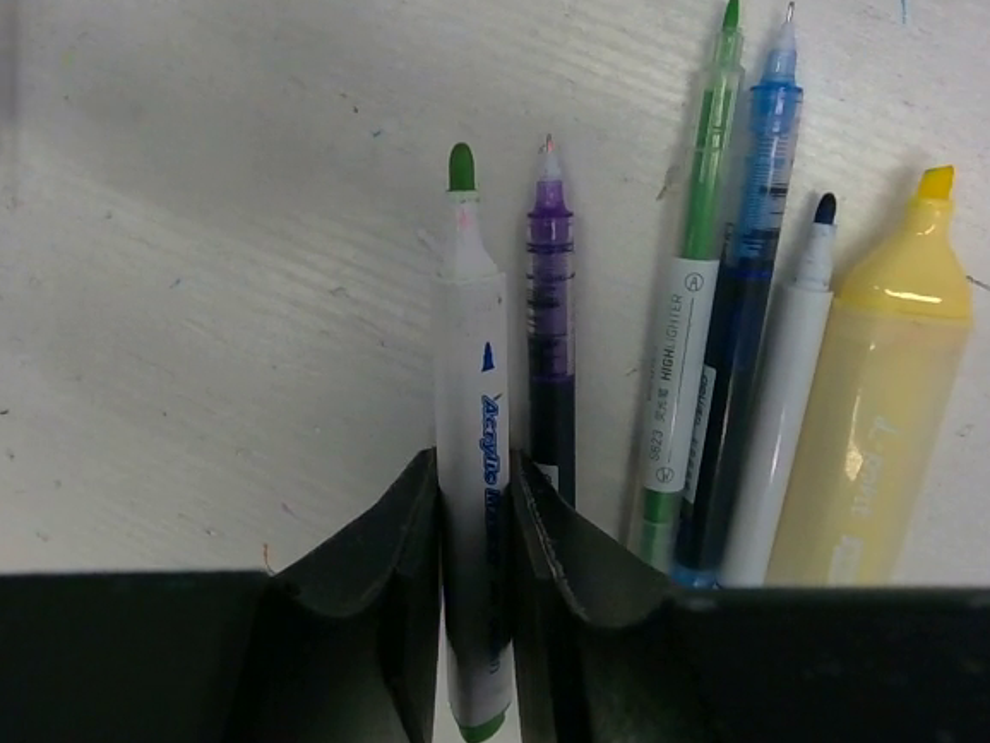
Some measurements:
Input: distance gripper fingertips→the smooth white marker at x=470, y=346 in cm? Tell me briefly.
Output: Close to 4.4 cm.
